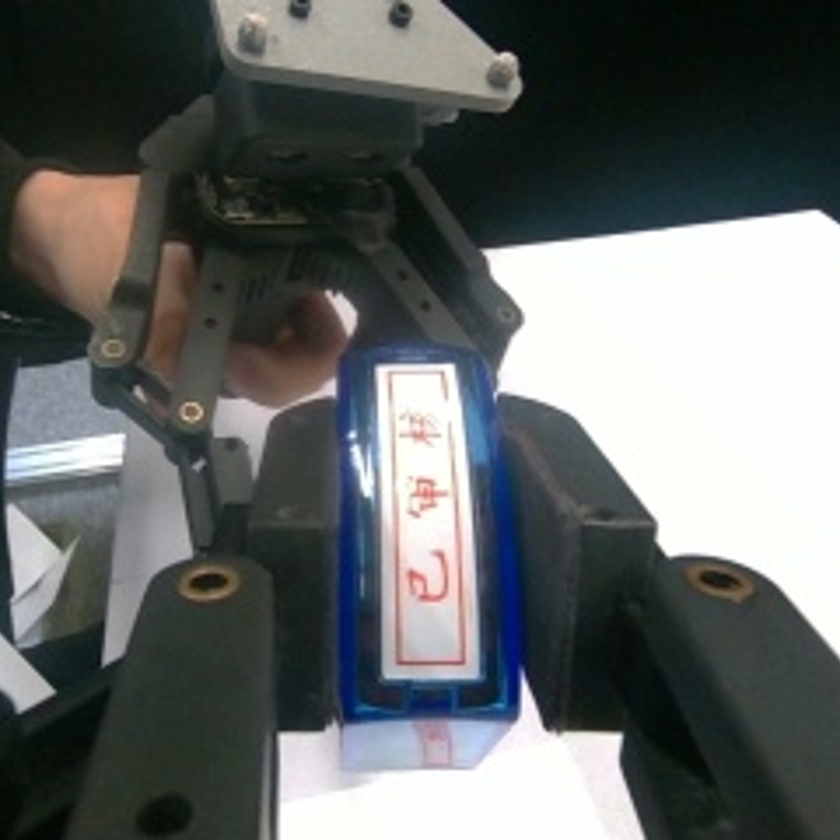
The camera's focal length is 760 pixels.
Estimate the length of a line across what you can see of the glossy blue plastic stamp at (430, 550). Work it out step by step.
Real size ≈ 5.2 cm
Opposite edges: (430, 348), (430, 764)
Apparent size = 764 - 348 = 416 px
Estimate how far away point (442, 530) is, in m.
0.086
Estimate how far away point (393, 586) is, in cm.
8.3
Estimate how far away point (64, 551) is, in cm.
123.2
